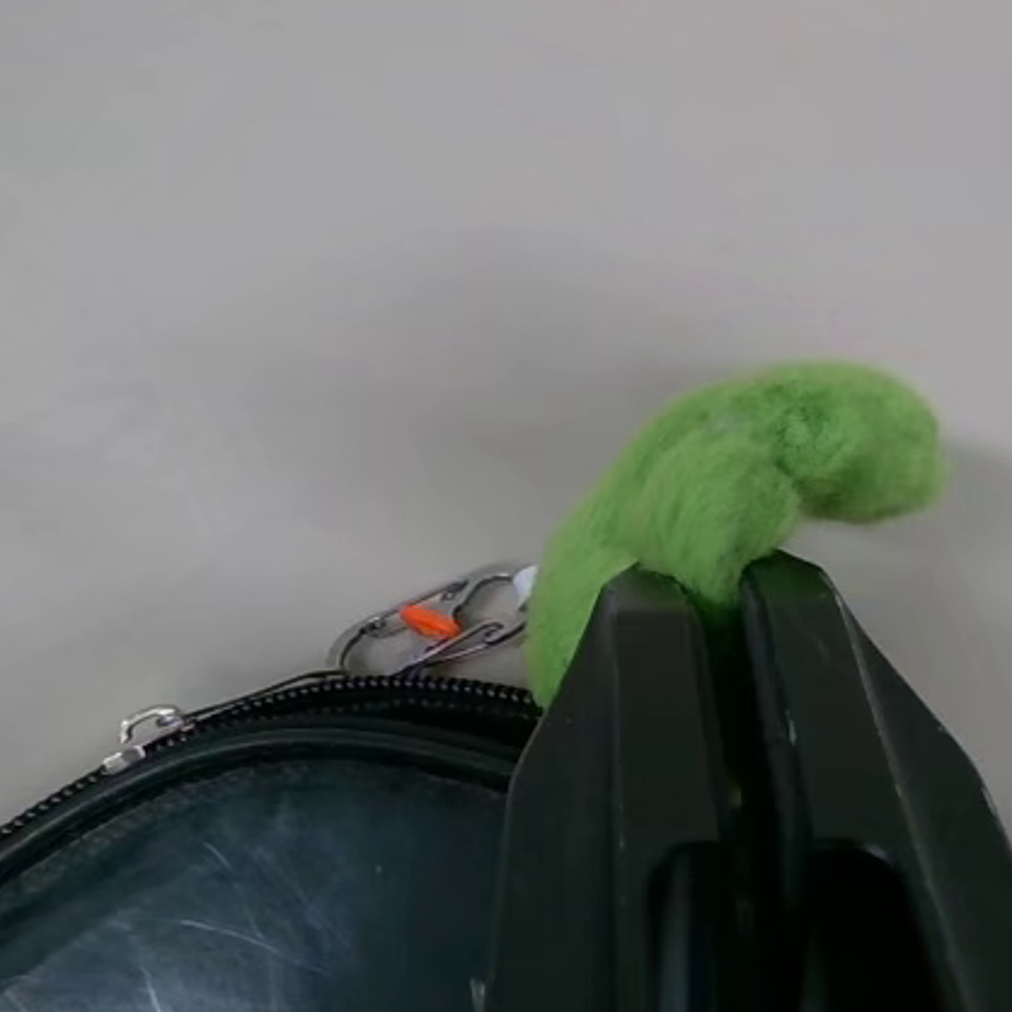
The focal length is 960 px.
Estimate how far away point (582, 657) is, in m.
0.074
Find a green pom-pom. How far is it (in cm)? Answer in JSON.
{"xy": [751, 456], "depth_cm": 8.8}
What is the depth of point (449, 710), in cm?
11.3
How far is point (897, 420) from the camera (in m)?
0.096
